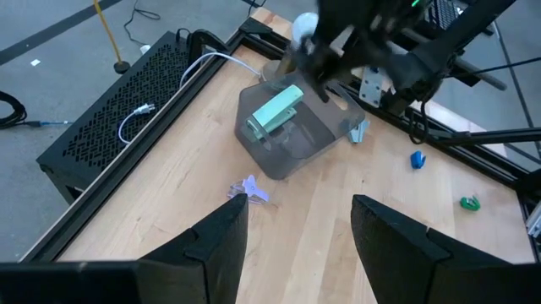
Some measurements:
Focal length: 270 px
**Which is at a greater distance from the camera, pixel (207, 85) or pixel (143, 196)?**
pixel (207, 85)

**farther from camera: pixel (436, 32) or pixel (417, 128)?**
pixel (436, 32)

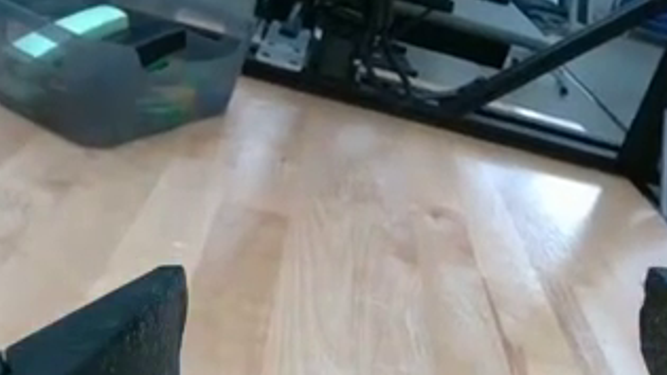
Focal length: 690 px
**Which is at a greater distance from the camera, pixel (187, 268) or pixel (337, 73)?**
pixel (337, 73)

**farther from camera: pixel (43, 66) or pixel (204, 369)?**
pixel (43, 66)

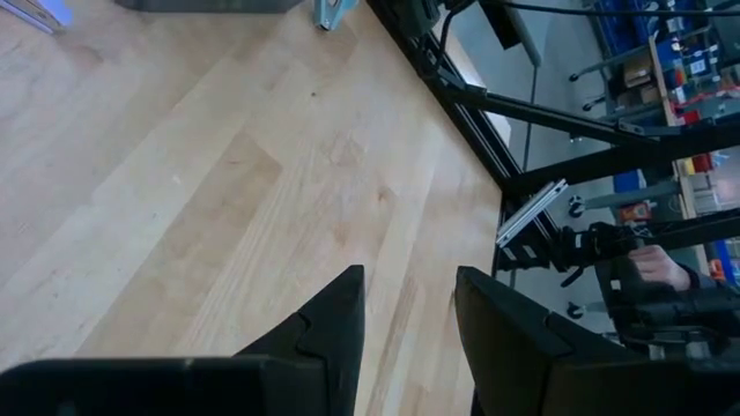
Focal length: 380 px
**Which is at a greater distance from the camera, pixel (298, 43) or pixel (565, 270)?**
pixel (565, 270)

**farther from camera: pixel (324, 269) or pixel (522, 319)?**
pixel (324, 269)

